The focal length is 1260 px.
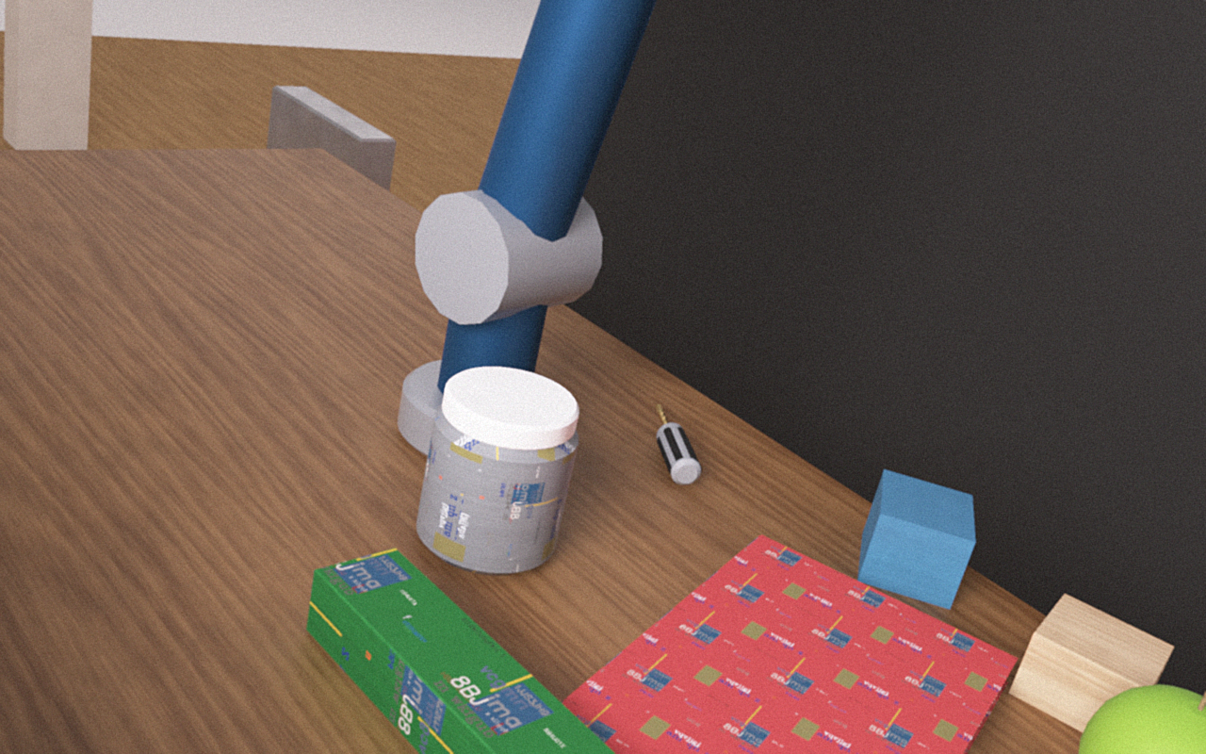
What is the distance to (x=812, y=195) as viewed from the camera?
1304 millimetres

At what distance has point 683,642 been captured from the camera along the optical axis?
66.8 cm

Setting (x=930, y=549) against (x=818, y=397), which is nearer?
(x=930, y=549)

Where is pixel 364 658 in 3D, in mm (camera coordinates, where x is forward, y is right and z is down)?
(601, -114, 134)

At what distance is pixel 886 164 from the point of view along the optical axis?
1.232 meters

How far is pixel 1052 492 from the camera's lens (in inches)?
44.90

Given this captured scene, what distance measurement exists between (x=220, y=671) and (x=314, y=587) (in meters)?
0.059

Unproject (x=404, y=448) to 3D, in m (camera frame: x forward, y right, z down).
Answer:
(0.834, -0.131, 0.047)

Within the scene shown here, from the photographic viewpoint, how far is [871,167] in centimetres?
124.5

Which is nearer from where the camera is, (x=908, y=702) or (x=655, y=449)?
(x=908, y=702)

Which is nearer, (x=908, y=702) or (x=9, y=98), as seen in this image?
(x=908, y=702)

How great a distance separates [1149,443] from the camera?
1067mm

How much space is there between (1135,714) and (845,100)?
0.789 m

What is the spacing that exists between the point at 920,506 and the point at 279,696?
1.363 ft

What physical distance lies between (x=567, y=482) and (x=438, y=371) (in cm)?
18.6

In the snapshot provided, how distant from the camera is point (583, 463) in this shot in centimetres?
86.6

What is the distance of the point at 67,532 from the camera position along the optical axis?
0.674 m
